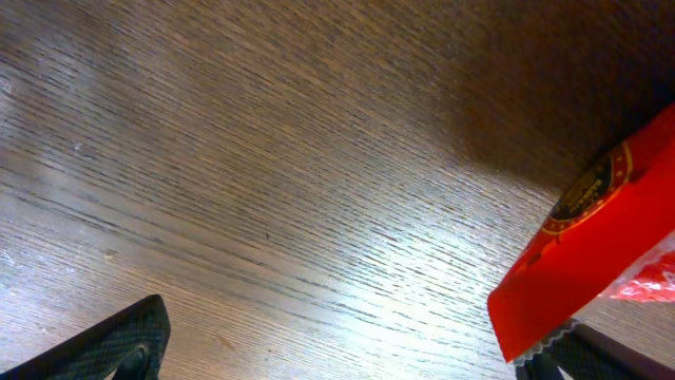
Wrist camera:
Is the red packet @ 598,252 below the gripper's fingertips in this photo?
No.
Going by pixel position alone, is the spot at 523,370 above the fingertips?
No.
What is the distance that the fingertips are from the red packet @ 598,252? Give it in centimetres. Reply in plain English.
That's about 6.4 cm.
